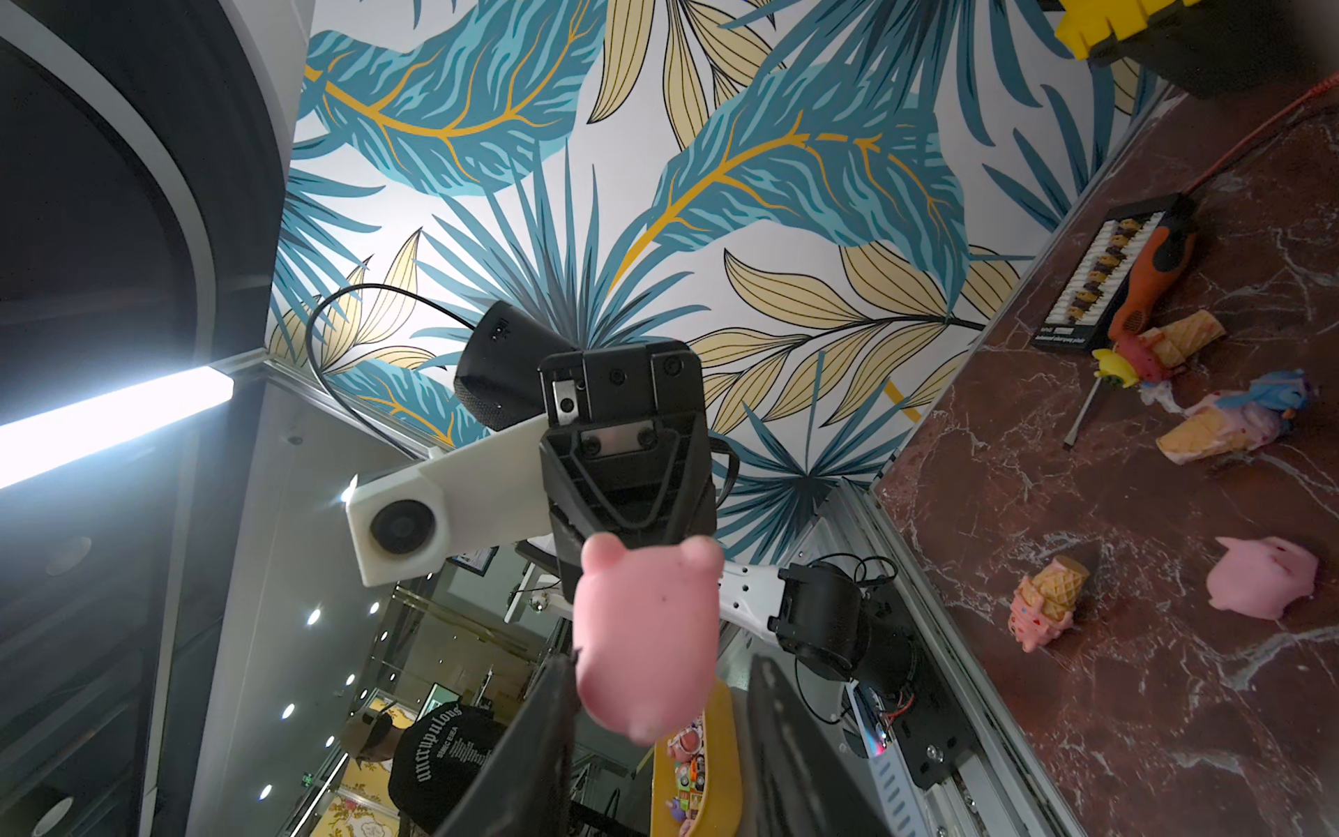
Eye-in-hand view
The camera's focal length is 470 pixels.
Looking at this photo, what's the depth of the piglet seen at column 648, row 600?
approx. 0.100 metres
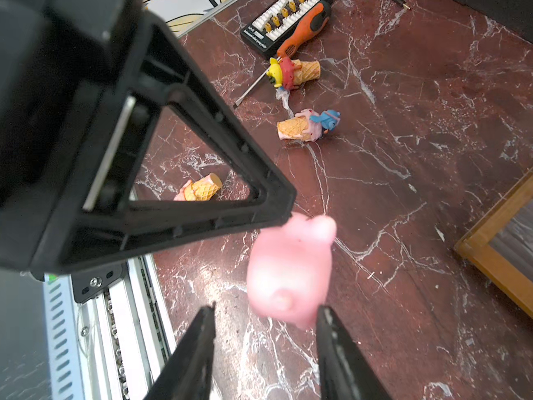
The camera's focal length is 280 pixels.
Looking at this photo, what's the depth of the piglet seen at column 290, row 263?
approx. 0.100 metres
